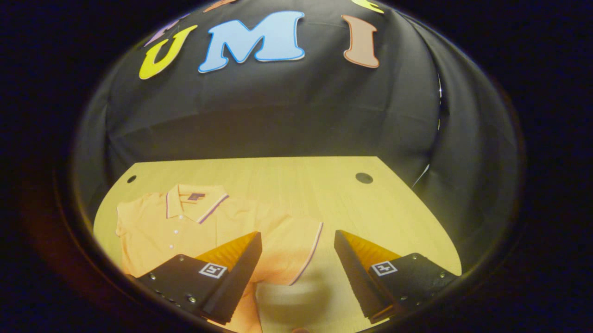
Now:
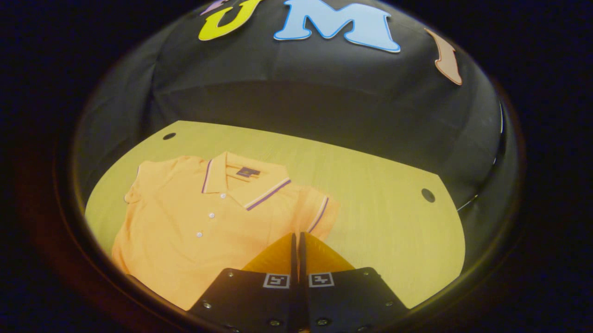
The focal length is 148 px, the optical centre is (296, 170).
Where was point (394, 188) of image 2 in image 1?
[324, 180]
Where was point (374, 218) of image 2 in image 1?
[305, 209]
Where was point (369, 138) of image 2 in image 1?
[295, 143]
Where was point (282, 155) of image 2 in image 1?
[221, 176]
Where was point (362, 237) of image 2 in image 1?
[295, 227]
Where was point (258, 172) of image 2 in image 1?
[204, 194]
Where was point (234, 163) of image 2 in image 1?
[184, 192]
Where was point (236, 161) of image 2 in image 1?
[186, 190]
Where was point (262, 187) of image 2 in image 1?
[207, 204]
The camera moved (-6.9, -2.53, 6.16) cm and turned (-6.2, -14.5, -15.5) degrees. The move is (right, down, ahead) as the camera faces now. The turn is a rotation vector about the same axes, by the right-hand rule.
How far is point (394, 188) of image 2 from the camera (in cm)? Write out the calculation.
Match in image 1: (324, 180)
Lens distortion: too large to triangulate
Depth by eye: about 29.0 cm
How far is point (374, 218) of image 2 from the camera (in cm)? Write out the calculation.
Match in image 1: (305, 209)
Lens distortion: too large to triangulate
Depth by eye: about 22.2 cm
